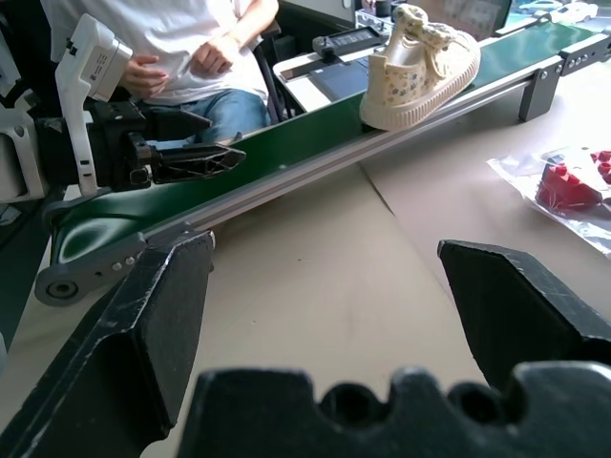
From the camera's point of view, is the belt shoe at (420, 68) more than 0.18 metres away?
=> yes
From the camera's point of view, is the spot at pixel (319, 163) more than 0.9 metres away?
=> no
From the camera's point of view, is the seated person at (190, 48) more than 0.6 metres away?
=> yes
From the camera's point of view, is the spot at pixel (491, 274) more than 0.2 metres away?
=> no
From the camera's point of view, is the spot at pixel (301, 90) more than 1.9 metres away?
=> no
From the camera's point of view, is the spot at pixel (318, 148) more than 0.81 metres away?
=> no
